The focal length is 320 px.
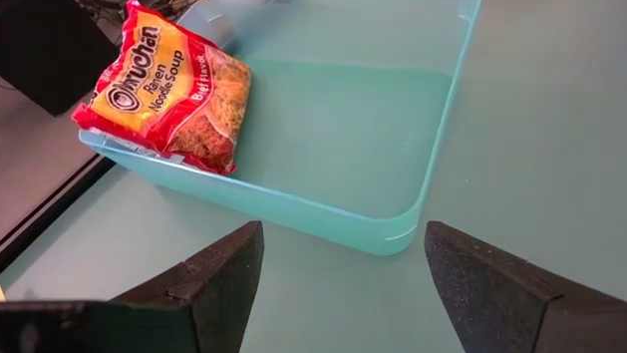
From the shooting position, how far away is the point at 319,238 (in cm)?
21.7

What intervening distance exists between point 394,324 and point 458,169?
0.110 m

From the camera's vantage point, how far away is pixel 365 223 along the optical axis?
15.2 cm

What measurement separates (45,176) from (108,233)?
131 mm

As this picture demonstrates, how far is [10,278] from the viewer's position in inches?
10.54

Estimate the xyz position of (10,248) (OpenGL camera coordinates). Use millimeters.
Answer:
(-260, -62, -276)

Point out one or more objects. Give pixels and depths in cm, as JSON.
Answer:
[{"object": "teal bin", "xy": [394, 126], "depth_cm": 25.2}, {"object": "red packet", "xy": [169, 96], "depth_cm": 24.6}]

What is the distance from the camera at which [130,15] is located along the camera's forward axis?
249 millimetres

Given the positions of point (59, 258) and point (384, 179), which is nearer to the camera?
point (384, 179)

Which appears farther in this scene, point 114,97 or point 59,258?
point 59,258

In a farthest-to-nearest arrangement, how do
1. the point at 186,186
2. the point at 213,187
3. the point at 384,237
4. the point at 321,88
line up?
the point at 321,88
the point at 186,186
the point at 213,187
the point at 384,237

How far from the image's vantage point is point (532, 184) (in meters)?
0.199

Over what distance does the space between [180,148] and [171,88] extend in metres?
0.053

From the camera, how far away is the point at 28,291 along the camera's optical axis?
0.255 meters

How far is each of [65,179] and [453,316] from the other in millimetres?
345

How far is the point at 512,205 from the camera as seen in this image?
0.195 m

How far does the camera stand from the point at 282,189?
0.807ft

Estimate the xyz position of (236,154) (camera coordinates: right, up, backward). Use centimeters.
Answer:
(-6.6, 1.9, -28.0)
